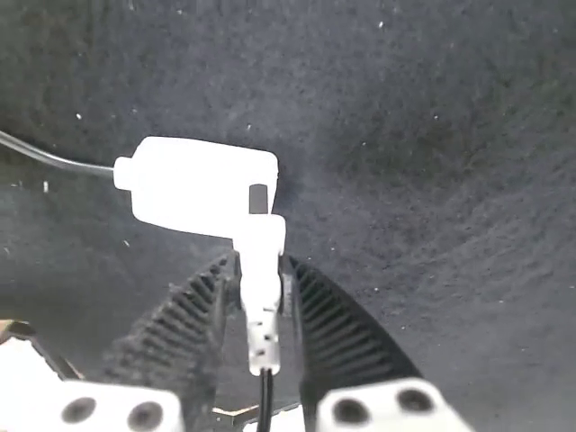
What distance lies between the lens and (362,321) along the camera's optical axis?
0.10 metres

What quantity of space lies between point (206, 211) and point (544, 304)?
16.5 centimetres

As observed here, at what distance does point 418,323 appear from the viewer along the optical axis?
205mm

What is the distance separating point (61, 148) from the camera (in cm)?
15.1

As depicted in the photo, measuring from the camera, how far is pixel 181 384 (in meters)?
0.08

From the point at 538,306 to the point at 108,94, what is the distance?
20.7cm

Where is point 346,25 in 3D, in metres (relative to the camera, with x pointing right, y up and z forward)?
(0.019, 0.055, 0.122)

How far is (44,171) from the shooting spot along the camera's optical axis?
157 mm

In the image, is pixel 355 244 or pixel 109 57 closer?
pixel 109 57

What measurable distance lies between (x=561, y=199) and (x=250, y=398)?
7.89 inches

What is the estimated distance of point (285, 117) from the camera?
0.14 meters

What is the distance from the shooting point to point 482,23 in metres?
0.12

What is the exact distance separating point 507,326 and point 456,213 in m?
0.08

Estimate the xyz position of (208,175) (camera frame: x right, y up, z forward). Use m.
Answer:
(-0.025, 0.011, 0.136)

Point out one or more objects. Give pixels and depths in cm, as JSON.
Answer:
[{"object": "white rectangular socket block", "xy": [199, 188], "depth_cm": 13.8}, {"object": "small white two-prong plug", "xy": [262, 288], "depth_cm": 12.0}]

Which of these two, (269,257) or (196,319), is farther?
(269,257)

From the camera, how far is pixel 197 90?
0.14 meters
